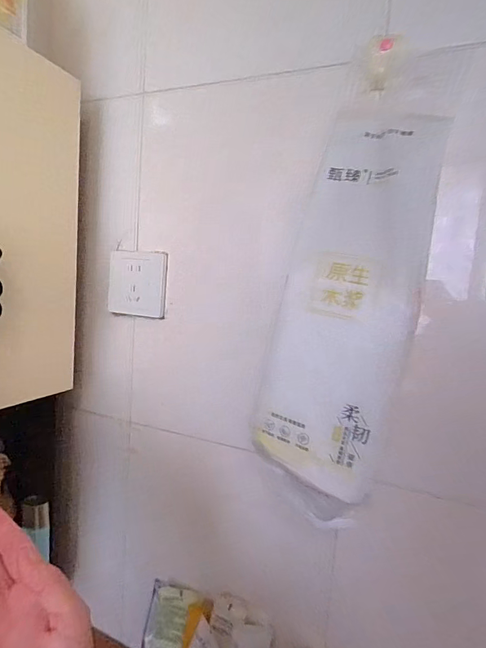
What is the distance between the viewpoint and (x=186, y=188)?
19.46 inches

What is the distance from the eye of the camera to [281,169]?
0.417 meters

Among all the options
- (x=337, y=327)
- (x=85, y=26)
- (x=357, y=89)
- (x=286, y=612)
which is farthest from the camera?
(x=85, y=26)

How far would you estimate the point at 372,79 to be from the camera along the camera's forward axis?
1.275 feet

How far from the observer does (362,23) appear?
38.8cm

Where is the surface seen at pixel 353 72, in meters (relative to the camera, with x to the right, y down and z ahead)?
(0.112, -0.255, 0.396)

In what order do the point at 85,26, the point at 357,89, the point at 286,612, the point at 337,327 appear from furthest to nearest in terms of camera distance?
the point at 85,26 → the point at 286,612 → the point at 357,89 → the point at 337,327

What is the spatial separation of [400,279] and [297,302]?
3.67 inches

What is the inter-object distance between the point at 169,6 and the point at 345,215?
358 mm

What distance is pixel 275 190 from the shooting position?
1.366 feet

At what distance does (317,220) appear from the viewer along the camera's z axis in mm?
376

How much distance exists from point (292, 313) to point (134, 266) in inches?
9.99

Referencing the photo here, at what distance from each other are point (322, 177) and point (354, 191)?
3.8 centimetres

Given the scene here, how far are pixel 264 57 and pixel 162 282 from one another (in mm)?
291

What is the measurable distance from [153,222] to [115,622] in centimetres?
59.4

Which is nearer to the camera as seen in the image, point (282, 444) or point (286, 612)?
point (282, 444)

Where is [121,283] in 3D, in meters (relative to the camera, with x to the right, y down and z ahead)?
(-0.167, -0.055, 0.534)

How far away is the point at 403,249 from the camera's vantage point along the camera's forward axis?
335 millimetres

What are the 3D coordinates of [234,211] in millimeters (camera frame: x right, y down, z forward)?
(-10, -132, 456)

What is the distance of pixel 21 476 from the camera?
550 millimetres

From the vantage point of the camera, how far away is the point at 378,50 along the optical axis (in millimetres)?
385

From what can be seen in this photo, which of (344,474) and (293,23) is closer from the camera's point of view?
(344,474)

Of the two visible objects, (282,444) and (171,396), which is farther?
(171,396)
